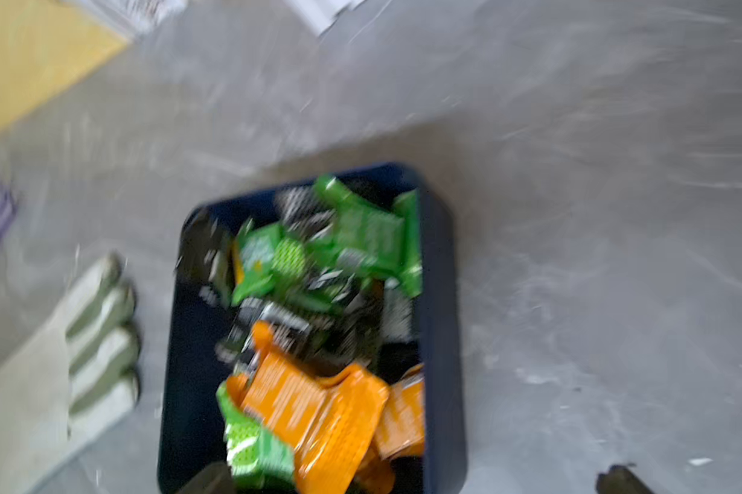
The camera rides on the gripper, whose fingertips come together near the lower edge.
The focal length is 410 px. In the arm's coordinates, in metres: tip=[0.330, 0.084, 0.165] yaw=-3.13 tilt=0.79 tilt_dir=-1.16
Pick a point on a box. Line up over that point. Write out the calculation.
Box: pixel (444, 329)
Where the gripper would land: (505, 414)
Gap right in the image ≈ -0.028 m
Gap up in the image ≈ 0.044 m
Image right, in the arm's axes = (cos(yaw), sin(yaw)) = (cos(-3.13), sin(-3.13)) = (-1.000, -0.012)
Image up, in the arm's axes = (-sin(yaw), cos(yaw)) = (0.012, -1.000)
Move = gap right · image right + gap up · image up = -0.028 · (-1.000, -0.012) + 0.044 · (0.012, -1.000) = (0.029, -0.044) m
Target = tip + move = (0.330, 0.084) + (0.029, -0.044) = (0.359, 0.040) m
Distance to move = √(0.029² + (-0.044)²) = 0.053 m
Already lined up (within 0.02 m)? 0.053 ≥ 0.02, so no
